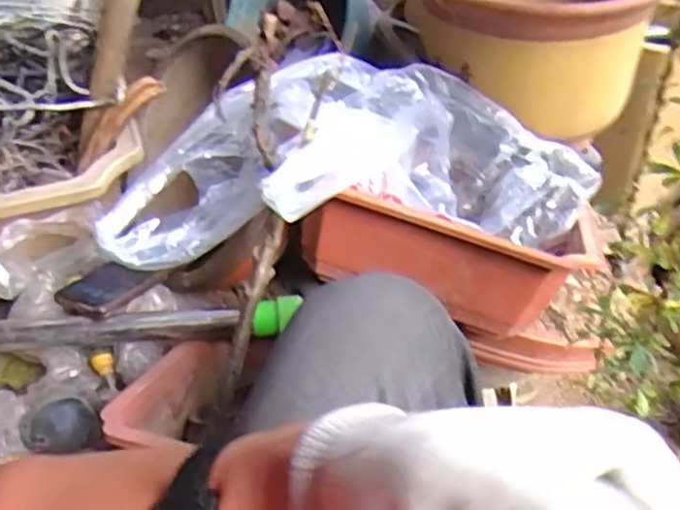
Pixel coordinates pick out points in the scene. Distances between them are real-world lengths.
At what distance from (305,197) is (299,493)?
0.982 feet

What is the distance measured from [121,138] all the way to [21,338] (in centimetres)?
21.2

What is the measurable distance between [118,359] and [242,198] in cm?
20.7

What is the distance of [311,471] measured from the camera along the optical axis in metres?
0.209

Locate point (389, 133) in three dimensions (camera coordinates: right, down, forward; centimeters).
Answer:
(4.2, -10.4, 57.6)

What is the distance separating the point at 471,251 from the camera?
56.0cm

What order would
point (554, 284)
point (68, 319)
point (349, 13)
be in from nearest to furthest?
point (554, 284) < point (68, 319) < point (349, 13)

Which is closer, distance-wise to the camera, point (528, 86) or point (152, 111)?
point (528, 86)

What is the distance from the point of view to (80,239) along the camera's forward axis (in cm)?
69.2

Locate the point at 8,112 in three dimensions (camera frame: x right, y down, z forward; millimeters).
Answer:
(-323, -138, 661)

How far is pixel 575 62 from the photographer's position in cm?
62.1

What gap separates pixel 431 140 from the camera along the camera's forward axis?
2.034 ft

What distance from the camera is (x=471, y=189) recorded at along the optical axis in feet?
2.127

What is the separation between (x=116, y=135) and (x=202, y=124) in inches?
5.28

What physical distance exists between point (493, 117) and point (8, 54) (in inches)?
19.37

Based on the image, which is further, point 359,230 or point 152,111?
point 152,111

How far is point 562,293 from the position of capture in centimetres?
69.2

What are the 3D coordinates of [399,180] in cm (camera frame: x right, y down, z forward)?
(5.3, -6.6, 60.1)

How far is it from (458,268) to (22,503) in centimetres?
37.5

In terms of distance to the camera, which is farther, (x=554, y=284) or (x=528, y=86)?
(x=528, y=86)

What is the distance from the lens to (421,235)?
562 mm

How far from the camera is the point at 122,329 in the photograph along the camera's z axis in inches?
24.12

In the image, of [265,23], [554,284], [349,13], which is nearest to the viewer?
[554,284]
